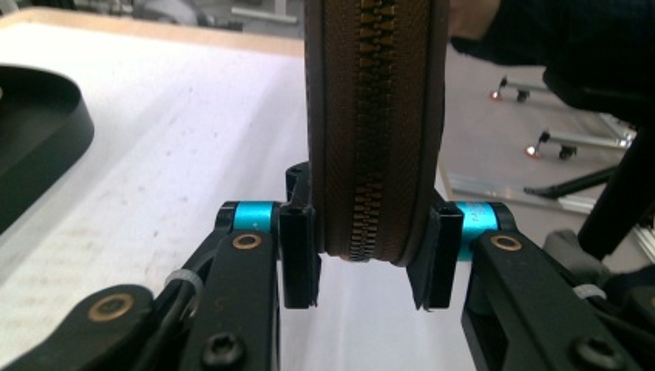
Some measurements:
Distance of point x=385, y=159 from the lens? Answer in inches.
3.1
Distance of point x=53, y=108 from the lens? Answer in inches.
11.2
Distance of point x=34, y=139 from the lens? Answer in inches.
10.2
